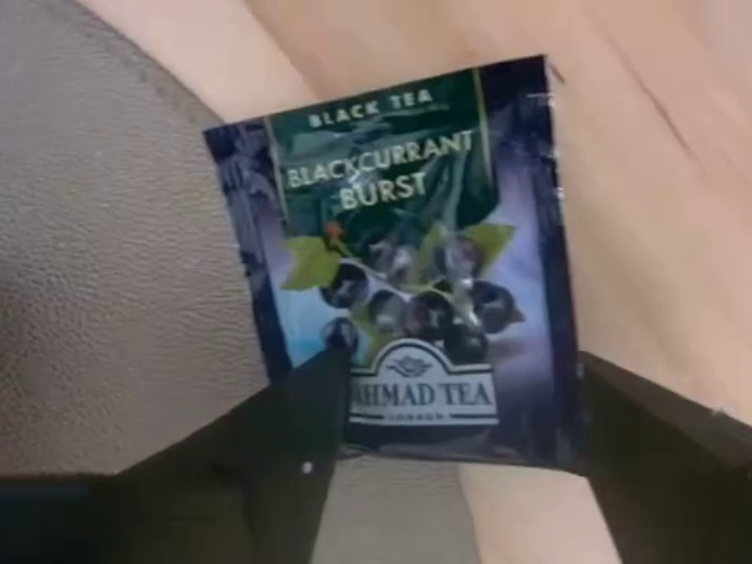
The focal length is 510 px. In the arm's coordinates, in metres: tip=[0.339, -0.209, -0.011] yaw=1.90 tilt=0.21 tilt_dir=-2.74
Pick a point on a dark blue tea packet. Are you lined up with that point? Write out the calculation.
Dark blue tea packet: at (414, 268)
Spot straight below the gripper: (461, 371)
Gap right in the picture ≈ -0.010 m
Gap up in the picture ≈ 0.024 m
Picture right, in the arm's axes = (cos(yaw), sin(yaw)) = (cos(1.90), sin(1.90)) = (-0.323, 0.946)
Picture up, in the arm's axes = (-sin(yaw), cos(yaw)) = (-0.946, -0.323)
Move = gap right × picture right + gap up × picture up = -0.010 × (-0.323, 0.946) + 0.024 × (-0.946, -0.323) = (-0.019, -0.017) m
Goal = tip + move = (0.339, -0.209) + (-0.019, -0.017) = (0.320, -0.226) m
Distance to move = √((-0.019)² + (-0.017)²) = 0.025 m
Lined up (within 0.02 m)? 0.025 ≥ 0.02, so no
